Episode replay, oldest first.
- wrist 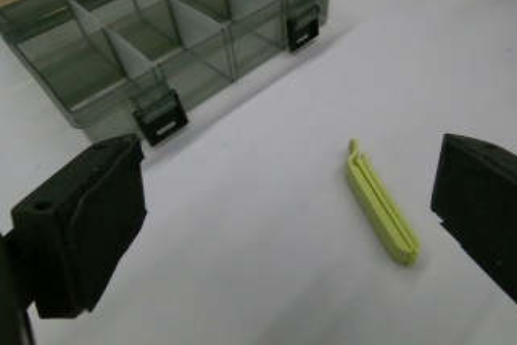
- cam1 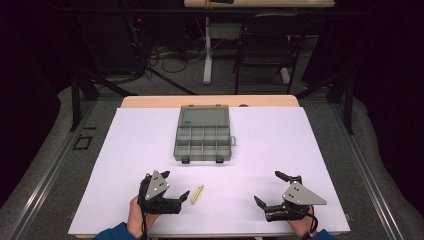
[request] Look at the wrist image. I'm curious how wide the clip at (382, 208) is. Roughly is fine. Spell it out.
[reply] Fourteen millimetres.
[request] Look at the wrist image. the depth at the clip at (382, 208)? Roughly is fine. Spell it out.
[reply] One hundred fifty-six millimetres.
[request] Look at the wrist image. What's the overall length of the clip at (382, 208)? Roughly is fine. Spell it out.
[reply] Fifty-six millimetres.
